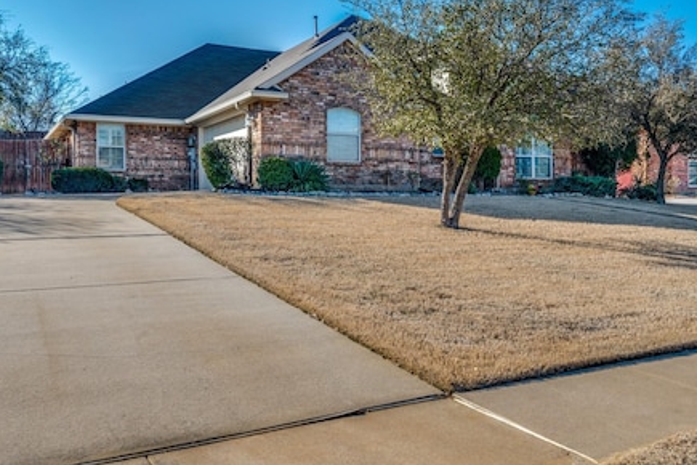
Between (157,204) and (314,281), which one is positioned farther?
(157,204)

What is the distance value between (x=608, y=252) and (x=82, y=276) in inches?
305

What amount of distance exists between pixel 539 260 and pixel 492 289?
2.14 metres

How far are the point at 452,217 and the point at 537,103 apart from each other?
267cm

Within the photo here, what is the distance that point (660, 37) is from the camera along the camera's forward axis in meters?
19.7

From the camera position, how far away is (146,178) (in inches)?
848

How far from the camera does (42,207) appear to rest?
12893mm

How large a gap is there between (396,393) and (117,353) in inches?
82.5

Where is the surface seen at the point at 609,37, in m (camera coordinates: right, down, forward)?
(4.49, -3.35, 10.12)

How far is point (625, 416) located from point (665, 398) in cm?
52

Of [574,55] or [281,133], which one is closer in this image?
[574,55]

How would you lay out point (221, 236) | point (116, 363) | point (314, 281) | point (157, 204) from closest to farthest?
1. point (116, 363)
2. point (314, 281)
3. point (221, 236)
4. point (157, 204)

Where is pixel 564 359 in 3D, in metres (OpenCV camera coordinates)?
(1.65, 0.97, 4.61)

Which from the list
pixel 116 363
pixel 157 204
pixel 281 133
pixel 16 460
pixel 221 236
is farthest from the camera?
pixel 281 133

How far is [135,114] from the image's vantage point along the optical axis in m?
20.9

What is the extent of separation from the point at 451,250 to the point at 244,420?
5.98 meters

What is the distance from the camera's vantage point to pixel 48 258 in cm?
764

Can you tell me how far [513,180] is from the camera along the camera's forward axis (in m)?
21.5

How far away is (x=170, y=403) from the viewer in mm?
3698

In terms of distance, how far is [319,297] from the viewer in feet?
19.9

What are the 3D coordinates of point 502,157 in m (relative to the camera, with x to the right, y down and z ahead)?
(5.43, -2.64, 20.99)

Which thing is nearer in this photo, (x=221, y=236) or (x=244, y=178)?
(x=221, y=236)

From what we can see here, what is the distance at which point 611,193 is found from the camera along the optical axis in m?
22.9
